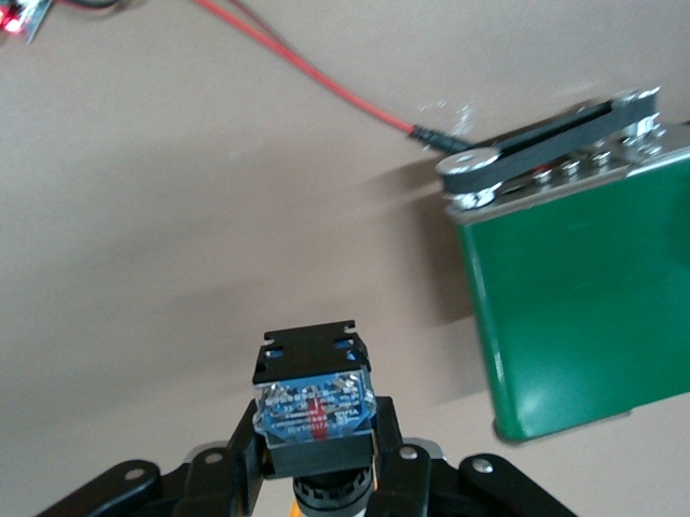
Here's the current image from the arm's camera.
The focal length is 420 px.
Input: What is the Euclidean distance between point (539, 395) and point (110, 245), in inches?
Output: It comes to 10.6 in.
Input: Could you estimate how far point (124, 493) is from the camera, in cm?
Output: Depth: 9.9 cm.
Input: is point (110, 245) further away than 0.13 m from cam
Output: yes
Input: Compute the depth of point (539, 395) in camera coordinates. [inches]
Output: About 9.5 in from the camera.
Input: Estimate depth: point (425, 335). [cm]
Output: About 30.0 cm from the camera.
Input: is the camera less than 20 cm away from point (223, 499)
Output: yes
